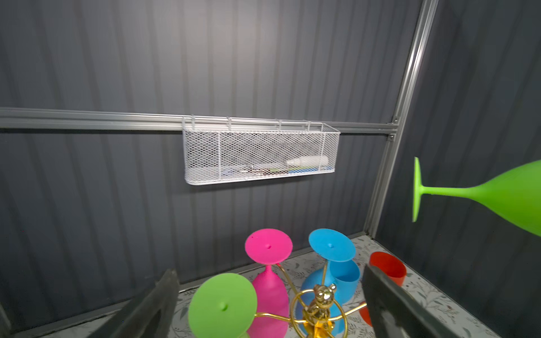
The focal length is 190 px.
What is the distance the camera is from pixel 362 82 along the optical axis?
63.9 cm

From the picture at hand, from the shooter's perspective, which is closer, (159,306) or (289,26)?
(159,306)

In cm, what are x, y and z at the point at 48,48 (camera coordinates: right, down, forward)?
(-39.8, -20.3, 33.9)

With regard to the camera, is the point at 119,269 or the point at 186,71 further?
the point at 119,269

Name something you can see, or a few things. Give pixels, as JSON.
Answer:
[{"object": "tilted green wine glass", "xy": [498, 193]}]

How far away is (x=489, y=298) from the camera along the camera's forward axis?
0.558 m

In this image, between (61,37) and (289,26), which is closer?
(61,37)

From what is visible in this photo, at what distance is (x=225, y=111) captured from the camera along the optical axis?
19.37 inches

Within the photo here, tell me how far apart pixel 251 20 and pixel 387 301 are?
1.773 feet

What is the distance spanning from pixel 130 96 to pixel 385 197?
3.114 ft

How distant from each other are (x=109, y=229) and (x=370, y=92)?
0.871 meters

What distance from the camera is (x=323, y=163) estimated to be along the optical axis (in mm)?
515

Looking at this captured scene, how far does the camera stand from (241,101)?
500mm

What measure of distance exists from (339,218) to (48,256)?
896mm

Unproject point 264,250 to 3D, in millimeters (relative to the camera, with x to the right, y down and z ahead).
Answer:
(-10, 119, 297)

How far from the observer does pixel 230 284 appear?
0.778 feet

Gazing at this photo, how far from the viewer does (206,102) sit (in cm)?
46.8

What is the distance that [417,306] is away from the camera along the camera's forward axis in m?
0.068
